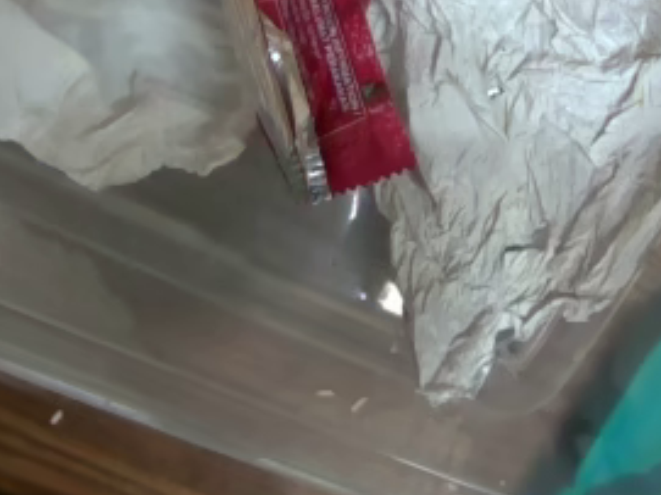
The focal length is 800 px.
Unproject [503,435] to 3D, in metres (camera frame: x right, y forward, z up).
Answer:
(0.058, 0.261, -0.063)

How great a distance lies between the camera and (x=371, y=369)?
0.25 m

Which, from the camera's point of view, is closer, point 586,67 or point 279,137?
point 279,137

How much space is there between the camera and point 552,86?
217 millimetres

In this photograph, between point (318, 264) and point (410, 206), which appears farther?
point (318, 264)

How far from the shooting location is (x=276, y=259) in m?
0.24

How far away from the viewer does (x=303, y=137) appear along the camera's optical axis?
0.17 metres

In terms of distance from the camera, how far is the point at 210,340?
0.25 meters

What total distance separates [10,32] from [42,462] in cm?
13.2

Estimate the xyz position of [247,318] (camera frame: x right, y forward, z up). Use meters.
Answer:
(-0.025, 0.245, -0.022)

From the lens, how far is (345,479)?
0.15 meters

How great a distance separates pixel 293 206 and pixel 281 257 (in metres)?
0.02

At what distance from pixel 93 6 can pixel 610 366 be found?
185mm

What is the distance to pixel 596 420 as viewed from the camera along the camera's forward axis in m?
0.25

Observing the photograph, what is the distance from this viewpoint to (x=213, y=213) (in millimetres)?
236

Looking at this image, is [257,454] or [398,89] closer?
[257,454]

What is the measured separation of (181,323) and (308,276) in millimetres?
41

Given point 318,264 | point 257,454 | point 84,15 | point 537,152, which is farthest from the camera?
point 318,264

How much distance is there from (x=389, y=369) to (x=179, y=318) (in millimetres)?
67

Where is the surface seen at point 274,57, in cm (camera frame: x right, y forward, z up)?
(-1.2, 17.4, 4.1)

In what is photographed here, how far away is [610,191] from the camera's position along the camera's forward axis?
22.3cm

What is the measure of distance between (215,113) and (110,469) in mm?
122

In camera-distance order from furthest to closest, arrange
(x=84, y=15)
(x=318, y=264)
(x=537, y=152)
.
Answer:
(x=318, y=264) > (x=537, y=152) > (x=84, y=15)
